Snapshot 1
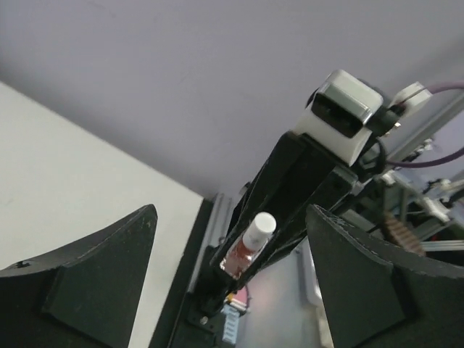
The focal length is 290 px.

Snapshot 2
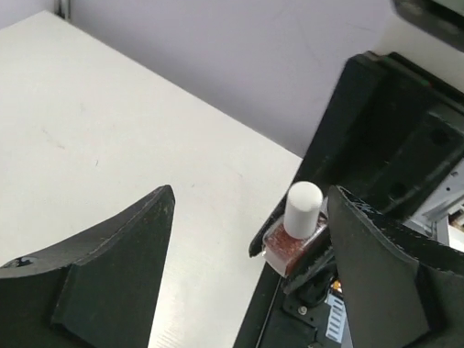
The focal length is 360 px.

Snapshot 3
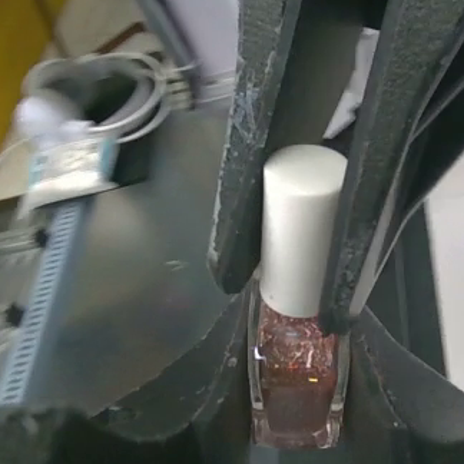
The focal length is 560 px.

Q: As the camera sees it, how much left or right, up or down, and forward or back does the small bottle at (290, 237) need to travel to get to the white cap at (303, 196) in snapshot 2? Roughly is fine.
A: 0 cm to the right, then 2 cm up, then 2 cm back
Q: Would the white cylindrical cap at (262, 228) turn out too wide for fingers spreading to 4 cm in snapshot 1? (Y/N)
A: N
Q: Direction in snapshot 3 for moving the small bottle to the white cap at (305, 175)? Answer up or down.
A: up
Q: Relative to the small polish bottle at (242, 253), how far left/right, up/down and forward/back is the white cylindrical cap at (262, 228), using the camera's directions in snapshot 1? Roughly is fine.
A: 1 cm to the right, then 2 cm up, then 2 cm back
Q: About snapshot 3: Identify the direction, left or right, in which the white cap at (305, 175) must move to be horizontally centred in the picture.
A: left
